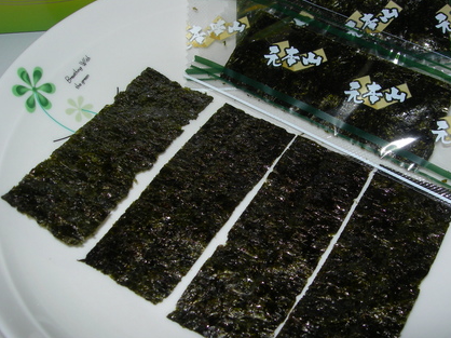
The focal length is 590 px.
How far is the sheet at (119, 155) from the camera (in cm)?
24.2
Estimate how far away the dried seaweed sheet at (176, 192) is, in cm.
22.9
